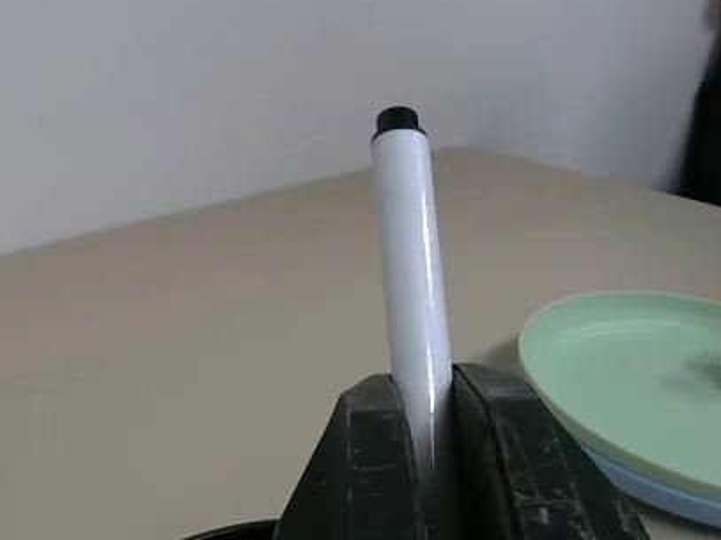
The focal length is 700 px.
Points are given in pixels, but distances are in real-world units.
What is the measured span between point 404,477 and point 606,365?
12.94 inches

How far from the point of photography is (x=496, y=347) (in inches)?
16.23

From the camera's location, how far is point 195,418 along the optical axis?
1.127ft

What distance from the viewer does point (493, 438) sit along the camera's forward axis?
73mm

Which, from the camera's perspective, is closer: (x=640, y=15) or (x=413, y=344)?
(x=413, y=344)

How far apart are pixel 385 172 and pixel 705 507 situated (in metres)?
0.23

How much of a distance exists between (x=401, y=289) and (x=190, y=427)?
262 mm

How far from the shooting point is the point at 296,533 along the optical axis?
0.212 feet

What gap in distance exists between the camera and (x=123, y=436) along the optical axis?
1.080 feet

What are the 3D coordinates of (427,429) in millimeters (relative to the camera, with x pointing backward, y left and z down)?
(-90, -9, 21)

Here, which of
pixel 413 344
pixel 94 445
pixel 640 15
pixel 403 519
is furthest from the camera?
pixel 640 15

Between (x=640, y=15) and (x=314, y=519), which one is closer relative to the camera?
(x=314, y=519)

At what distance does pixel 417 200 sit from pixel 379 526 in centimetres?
5.8

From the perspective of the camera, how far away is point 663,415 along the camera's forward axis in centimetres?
33.3

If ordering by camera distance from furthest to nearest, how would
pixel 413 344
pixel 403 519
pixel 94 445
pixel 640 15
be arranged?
pixel 640 15
pixel 94 445
pixel 413 344
pixel 403 519

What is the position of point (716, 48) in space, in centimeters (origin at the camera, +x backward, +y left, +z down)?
(-106.2, -53.2, -33.1)

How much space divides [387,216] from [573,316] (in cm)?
31.9

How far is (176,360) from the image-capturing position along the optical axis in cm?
39.6

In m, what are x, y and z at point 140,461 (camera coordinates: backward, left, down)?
(-0.313, 0.100, 0.088)

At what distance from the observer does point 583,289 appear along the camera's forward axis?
488 millimetres

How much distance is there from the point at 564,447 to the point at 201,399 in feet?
1.02

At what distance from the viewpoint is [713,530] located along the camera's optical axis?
272 mm

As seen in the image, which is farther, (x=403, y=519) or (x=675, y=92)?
(x=675, y=92)
